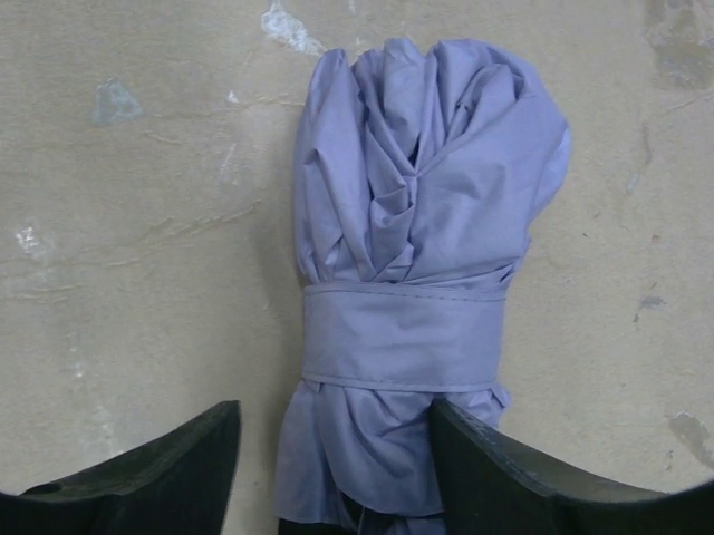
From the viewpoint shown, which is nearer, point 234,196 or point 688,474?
point 234,196

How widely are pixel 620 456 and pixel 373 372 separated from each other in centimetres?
14.6

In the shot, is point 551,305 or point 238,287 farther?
point 551,305

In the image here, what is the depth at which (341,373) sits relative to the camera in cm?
13.6

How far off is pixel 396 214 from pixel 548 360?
0.117m

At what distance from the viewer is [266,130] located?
183mm

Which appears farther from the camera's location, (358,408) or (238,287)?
(238,287)

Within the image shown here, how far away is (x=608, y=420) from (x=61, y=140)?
0.245 meters

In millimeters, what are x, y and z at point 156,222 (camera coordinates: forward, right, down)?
(174, -73, -16)

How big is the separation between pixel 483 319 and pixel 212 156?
0.370 ft

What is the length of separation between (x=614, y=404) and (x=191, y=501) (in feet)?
0.622

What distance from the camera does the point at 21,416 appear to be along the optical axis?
16.2cm

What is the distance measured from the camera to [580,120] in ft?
0.696

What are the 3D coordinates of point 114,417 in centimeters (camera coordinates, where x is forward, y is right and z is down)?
(16.9, -8.7, 5.4)

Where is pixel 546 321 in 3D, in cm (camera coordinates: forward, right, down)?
(20.7, 8.0, 2.3)

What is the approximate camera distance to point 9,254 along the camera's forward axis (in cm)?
16.3

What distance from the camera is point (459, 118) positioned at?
0.441 feet

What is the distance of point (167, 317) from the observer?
0.570 ft

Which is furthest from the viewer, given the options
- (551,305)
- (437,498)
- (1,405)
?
(551,305)

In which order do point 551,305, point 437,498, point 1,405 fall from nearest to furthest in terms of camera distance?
point 437,498 → point 1,405 → point 551,305

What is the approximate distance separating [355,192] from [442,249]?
0.028 m

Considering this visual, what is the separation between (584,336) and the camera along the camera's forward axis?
0.690ft

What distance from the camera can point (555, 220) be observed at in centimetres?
20.9
